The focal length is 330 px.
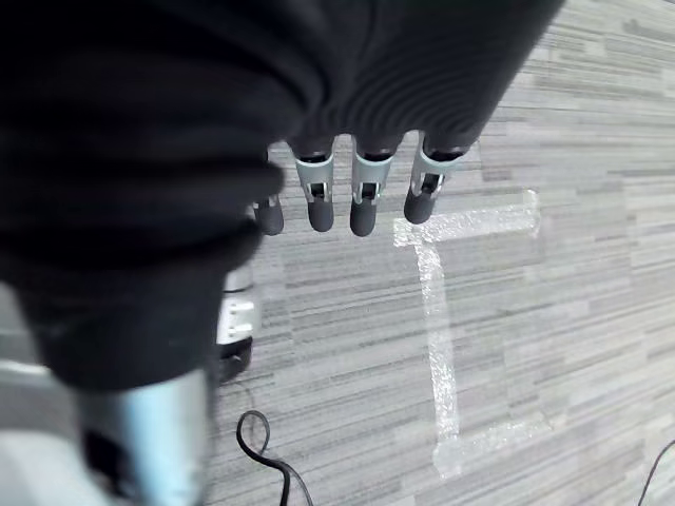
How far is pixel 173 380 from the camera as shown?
0.079m

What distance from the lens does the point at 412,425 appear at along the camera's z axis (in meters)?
0.655

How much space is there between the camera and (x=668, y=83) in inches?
36.62

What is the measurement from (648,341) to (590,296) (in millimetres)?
263

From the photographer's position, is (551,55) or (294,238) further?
(551,55)

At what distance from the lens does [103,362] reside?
0.066 m

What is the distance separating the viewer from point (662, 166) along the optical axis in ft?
3.000

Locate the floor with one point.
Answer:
[548, 315]

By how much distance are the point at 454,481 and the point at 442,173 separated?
751mm

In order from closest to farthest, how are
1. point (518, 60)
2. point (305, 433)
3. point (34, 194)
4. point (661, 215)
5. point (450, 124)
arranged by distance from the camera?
point (34, 194)
point (518, 60)
point (450, 124)
point (305, 433)
point (661, 215)

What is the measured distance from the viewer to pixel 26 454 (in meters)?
0.080

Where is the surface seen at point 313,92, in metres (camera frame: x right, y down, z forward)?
(-0.002, -0.036, 0.068)

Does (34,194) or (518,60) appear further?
(518,60)

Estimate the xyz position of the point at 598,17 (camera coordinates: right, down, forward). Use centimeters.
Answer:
(70.7, -64.3, 83.5)

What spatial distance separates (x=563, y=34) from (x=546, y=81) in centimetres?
14.0

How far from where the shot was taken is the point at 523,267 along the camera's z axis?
75.3 cm

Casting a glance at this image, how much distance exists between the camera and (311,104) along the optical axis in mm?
71

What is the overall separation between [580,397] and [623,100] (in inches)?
30.41
